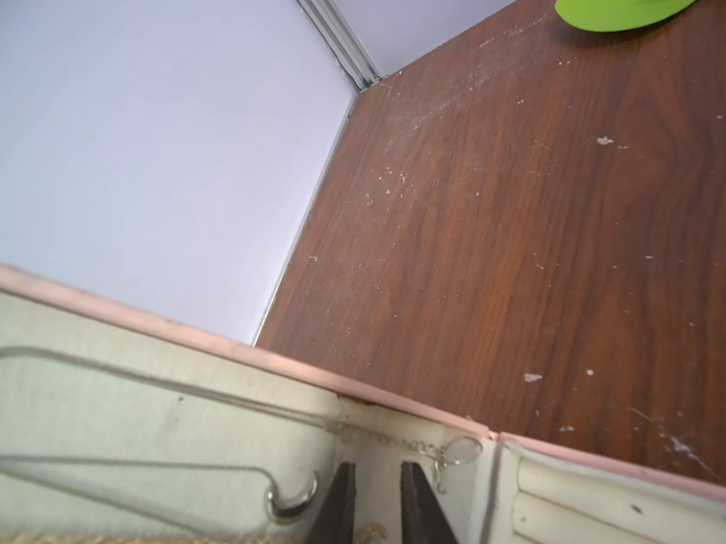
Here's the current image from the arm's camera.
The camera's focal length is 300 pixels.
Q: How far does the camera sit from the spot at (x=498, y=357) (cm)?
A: 19.3 cm
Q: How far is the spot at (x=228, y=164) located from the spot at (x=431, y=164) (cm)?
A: 27.3 cm
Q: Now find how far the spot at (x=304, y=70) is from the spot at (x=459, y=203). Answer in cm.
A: 35.9 cm
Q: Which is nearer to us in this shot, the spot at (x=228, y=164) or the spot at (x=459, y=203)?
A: The spot at (x=459, y=203)
